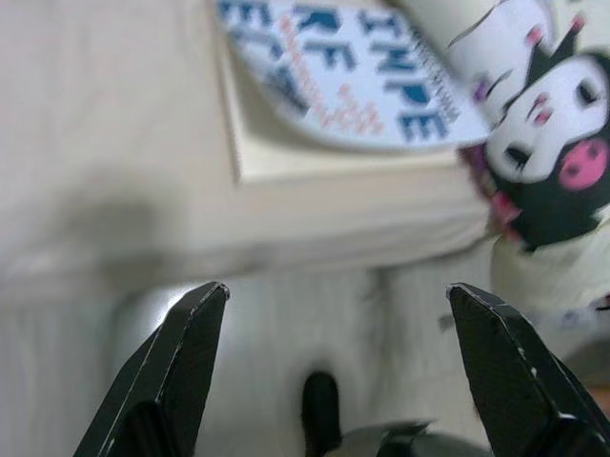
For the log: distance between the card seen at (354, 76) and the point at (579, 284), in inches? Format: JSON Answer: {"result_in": 12.5}
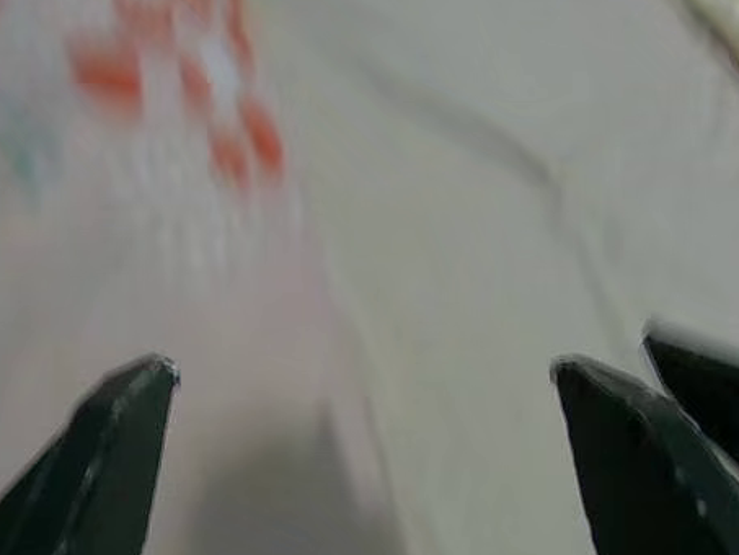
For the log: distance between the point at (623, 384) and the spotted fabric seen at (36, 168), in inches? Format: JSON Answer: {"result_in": 8.9}
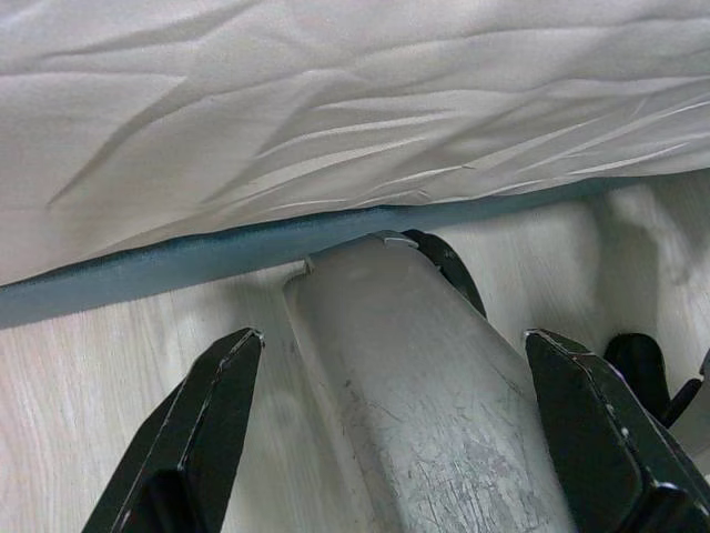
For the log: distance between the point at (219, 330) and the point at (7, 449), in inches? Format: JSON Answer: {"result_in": 9.6}
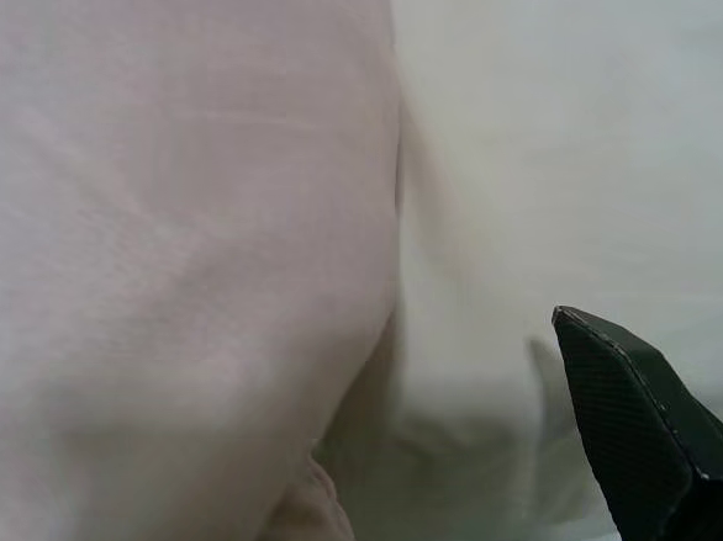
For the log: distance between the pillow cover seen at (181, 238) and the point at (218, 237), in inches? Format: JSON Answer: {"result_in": 0.2}
